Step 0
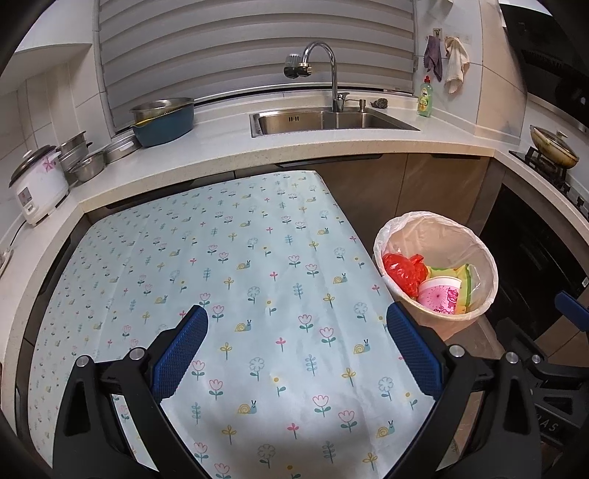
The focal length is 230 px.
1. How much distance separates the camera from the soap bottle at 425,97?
0.82 m.
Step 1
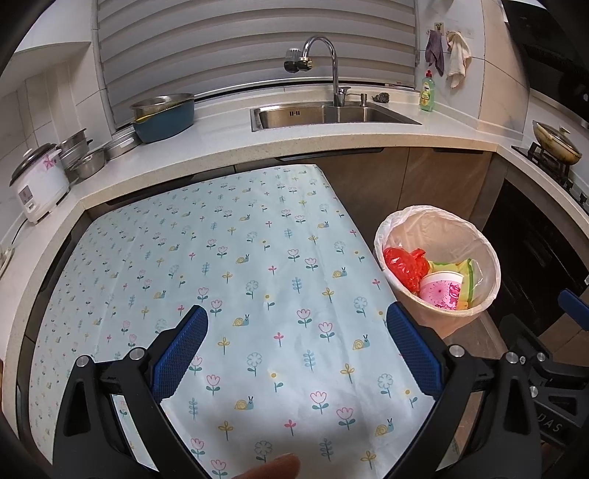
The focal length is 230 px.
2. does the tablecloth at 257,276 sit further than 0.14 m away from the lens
Yes.
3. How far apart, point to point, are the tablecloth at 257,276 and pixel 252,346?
0.10 m.
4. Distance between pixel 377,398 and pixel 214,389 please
0.16 m.
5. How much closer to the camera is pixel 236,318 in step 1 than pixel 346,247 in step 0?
0.08 m.
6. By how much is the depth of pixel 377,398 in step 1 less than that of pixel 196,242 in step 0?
0.20 m.
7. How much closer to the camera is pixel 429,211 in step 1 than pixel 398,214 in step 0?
0.35 m.
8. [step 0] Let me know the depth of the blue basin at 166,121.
0.64 m.
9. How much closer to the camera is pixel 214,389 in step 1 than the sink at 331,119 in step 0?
0.73 m.
